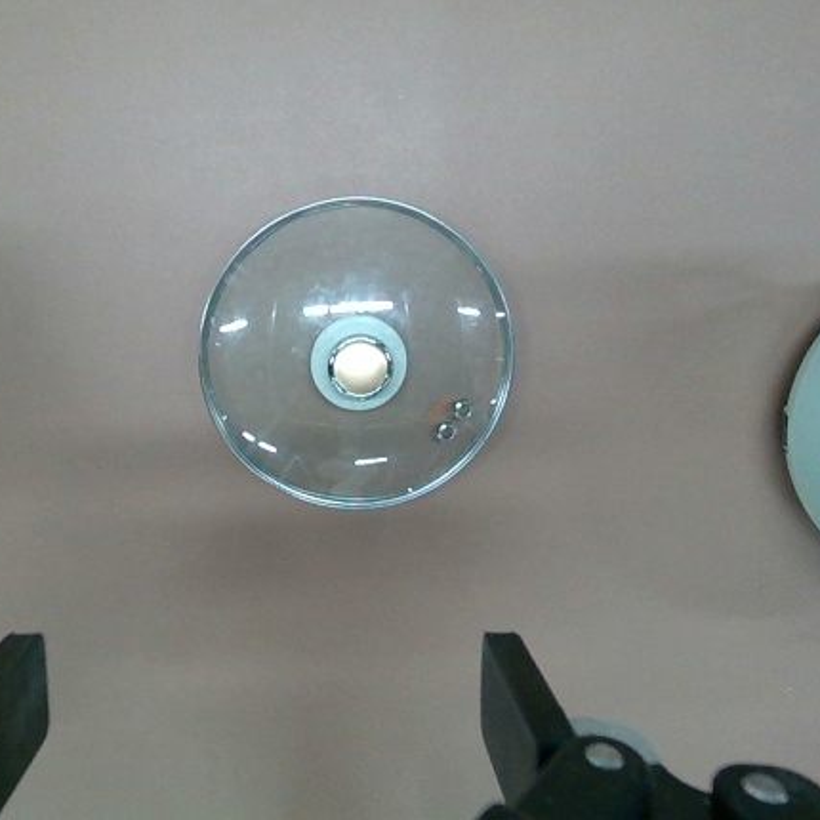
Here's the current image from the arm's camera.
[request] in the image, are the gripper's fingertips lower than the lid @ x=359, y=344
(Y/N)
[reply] Y
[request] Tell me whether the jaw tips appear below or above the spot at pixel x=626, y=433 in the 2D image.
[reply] below
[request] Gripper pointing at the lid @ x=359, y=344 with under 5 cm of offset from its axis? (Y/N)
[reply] N
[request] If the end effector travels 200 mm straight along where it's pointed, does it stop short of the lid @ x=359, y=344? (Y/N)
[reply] Y
